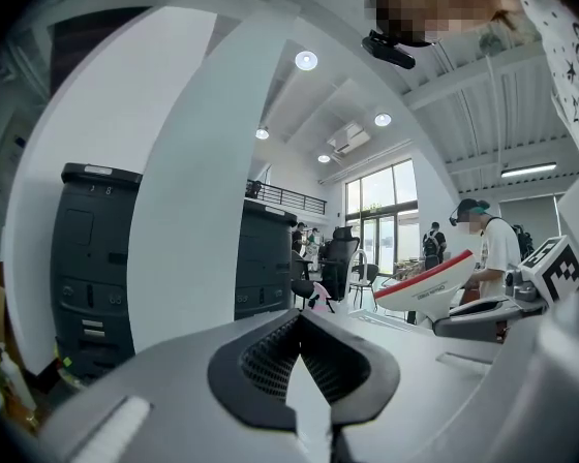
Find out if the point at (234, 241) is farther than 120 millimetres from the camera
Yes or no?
yes
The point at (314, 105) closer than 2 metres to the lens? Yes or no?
no
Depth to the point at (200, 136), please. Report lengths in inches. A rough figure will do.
10 inches
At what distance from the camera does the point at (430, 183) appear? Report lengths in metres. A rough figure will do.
3.46 metres
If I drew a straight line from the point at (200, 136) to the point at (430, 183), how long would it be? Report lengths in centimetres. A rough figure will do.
551 centimetres
